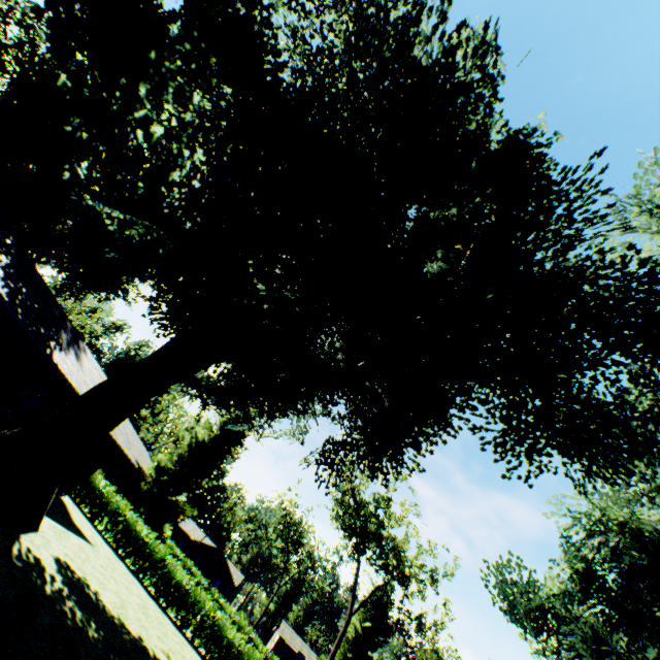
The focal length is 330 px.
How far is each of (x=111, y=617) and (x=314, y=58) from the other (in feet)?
77.0

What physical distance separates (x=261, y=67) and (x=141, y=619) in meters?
20.9

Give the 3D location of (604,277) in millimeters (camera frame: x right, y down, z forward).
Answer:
(12147, -2302, 14586)

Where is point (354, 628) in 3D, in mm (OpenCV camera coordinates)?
(2947, 36301, 40125)

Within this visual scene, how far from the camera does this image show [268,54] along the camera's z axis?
11891 millimetres

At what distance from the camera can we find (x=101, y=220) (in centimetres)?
3028

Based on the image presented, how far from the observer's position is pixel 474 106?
15008 mm

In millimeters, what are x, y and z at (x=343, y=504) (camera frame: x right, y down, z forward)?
(1573, 19747, 37281)

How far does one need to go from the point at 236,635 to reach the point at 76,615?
591 inches

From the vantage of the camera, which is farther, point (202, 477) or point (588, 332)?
point (202, 477)

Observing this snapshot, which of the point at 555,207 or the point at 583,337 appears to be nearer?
the point at 555,207

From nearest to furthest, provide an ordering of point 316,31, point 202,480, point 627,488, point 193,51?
point 193,51 < point 316,31 < point 627,488 < point 202,480

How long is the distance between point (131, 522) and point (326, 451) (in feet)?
46.3

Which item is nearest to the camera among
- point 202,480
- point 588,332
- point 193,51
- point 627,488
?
point 193,51

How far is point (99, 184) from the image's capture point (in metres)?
11.8

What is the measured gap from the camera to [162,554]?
20984mm

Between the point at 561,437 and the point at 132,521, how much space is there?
82.4 feet

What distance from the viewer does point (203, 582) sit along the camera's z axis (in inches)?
1574

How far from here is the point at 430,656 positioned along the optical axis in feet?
176

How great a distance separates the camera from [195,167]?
32.0ft

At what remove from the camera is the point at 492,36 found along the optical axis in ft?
42.4

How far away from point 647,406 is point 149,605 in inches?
1021

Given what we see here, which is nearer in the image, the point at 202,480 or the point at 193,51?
the point at 193,51
